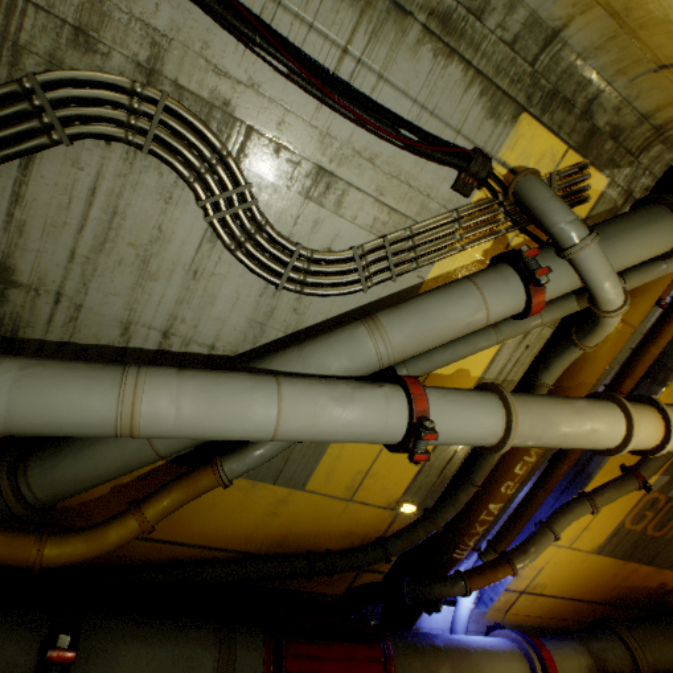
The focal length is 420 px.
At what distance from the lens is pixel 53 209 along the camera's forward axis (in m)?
3.11

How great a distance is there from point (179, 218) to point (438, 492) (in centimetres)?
457

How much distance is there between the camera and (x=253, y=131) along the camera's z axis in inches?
130

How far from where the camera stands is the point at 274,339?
13.3ft

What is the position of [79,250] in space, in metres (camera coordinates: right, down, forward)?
(-2.03, -0.68, 3.27)

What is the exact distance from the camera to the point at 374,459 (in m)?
5.07

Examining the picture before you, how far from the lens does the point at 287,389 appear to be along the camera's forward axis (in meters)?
3.06

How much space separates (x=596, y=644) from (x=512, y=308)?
6.29m

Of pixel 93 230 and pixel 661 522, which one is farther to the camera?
pixel 661 522

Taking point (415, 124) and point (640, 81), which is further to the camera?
point (640, 81)

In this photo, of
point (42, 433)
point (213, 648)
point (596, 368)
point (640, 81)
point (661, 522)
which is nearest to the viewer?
point (42, 433)

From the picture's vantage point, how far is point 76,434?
2634mm

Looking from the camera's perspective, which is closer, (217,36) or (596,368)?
(217,36)

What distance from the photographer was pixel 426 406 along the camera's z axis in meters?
3.34

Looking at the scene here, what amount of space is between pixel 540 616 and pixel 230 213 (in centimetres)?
865

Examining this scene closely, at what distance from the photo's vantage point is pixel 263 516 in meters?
4.93

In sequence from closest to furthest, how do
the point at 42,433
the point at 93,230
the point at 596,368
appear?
the point at 42,433, the point at 93,230, the point at 596,368

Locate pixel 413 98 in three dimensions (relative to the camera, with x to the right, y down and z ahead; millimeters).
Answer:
(633, -1984, 3545)

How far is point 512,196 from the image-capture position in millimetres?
3944

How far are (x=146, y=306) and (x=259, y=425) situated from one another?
1.55 metres

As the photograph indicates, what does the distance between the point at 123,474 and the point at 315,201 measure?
2778mm

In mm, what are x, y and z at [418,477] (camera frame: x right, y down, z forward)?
(1028, 1790, 5402)

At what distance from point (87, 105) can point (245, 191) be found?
1.20m
